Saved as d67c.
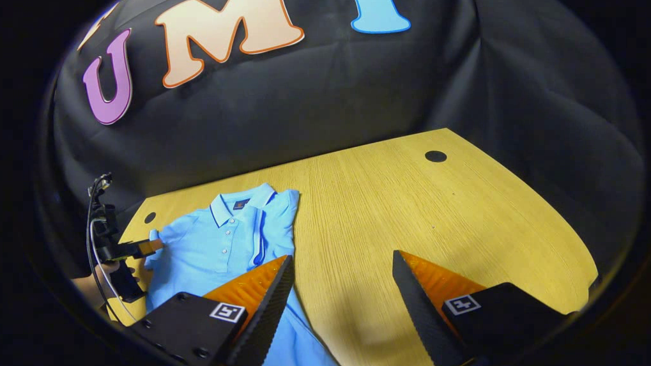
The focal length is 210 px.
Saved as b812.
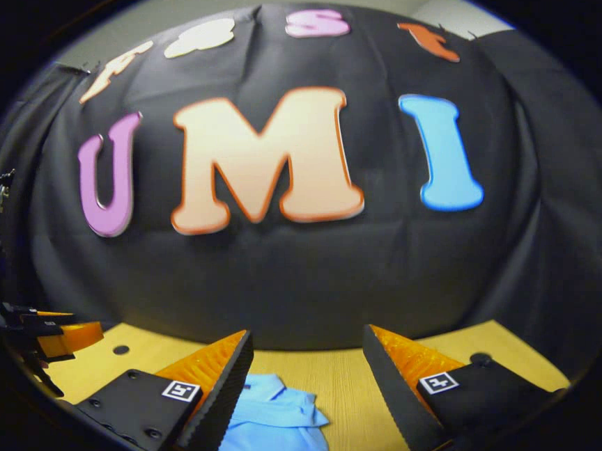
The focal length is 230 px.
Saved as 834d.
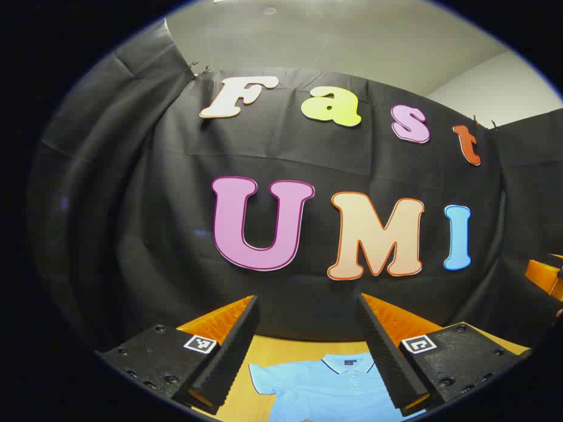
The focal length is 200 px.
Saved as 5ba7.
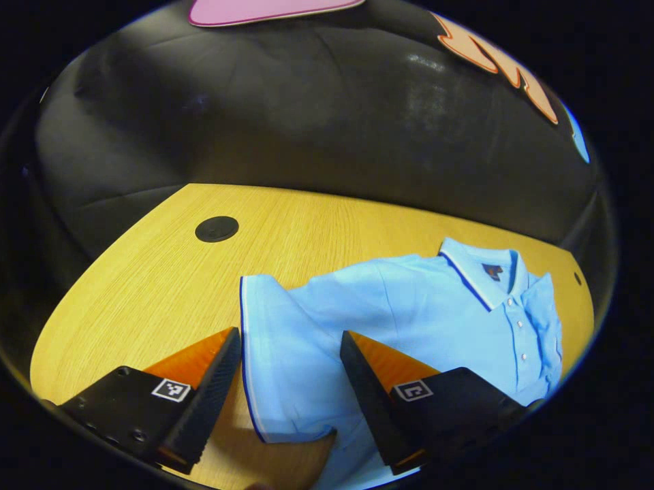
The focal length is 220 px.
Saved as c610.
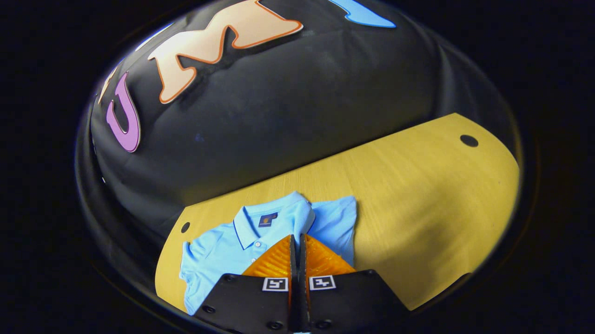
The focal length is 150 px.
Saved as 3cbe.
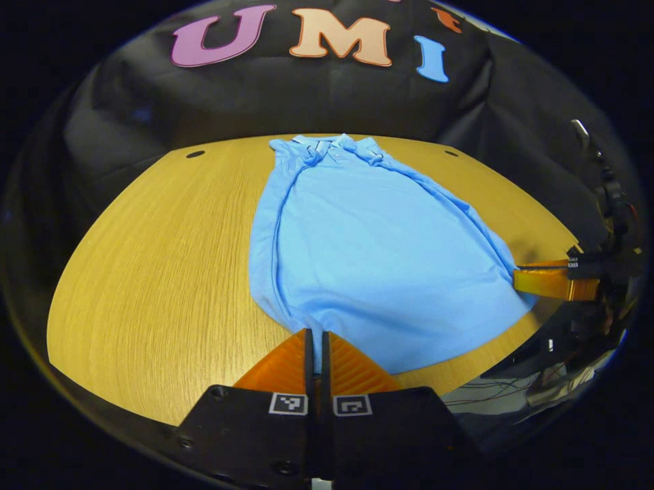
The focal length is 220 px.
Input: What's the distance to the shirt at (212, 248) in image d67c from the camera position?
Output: 0.327 metres
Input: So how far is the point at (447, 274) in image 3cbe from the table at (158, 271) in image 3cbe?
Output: 0.288 metres
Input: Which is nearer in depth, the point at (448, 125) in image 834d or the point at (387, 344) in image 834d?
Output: The point at (387, 344) in image 834d
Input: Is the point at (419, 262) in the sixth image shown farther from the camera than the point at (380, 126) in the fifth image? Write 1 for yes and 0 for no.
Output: 0
